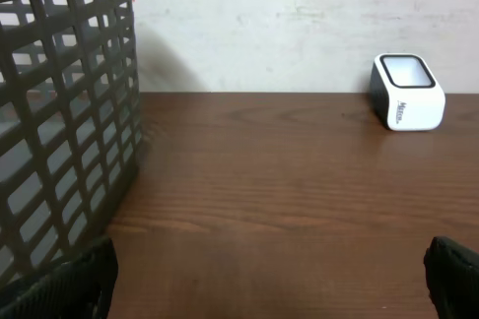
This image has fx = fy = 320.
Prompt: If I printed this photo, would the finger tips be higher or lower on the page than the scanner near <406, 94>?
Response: lower

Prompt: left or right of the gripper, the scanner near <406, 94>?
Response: right

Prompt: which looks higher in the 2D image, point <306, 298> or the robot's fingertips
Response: the robot's fingertips

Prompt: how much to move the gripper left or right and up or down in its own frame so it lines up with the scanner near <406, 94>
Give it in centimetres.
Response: right by 20 cm, down by 7 cm

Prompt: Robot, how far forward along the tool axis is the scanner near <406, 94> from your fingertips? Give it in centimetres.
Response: around 39 cm

